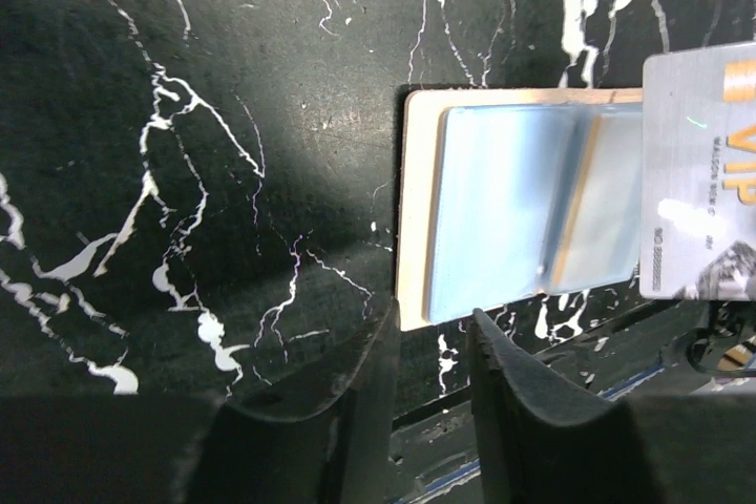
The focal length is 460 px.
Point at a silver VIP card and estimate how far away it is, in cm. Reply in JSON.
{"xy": [743, 102], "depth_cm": 13.4}
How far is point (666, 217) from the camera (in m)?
0.154
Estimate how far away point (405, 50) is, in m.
0.153
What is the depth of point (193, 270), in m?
0.152
